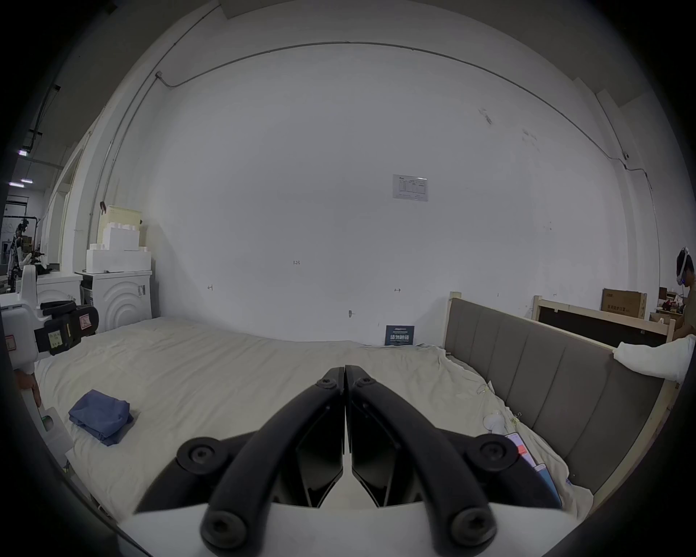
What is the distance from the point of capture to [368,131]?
1144 mm

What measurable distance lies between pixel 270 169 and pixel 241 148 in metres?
0.352

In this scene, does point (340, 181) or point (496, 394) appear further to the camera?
point (340, 181)

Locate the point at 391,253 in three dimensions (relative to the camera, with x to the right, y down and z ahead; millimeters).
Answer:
(251, -151, 1183)

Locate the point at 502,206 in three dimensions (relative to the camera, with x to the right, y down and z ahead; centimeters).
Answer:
(108.8, -51.6, 113.6)

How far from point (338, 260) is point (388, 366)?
648mm

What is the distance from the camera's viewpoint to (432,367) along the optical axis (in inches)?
32.14

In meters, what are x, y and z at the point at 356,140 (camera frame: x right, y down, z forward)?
(0.053, -0.906, 1.150)

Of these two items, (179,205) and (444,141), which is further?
(179,205)

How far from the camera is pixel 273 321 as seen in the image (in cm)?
121.4

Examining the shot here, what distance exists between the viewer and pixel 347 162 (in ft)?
3.809

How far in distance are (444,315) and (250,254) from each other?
1.277 metres

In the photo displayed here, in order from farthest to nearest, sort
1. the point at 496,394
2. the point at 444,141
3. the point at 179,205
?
the point at 179,205 > the point at 444,141 > the point at 496,394

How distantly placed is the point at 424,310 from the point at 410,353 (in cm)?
29.3

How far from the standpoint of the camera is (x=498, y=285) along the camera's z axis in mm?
1165

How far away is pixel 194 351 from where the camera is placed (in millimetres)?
772

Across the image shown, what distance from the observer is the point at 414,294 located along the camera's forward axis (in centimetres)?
118.9

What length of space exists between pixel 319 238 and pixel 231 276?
0.637 metres

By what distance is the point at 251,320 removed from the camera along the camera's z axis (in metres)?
1.218

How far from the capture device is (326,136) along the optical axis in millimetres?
1153

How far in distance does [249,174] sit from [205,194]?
1.288ft

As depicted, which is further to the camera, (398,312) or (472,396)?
(398,312)

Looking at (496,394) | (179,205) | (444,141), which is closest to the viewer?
(496,394)
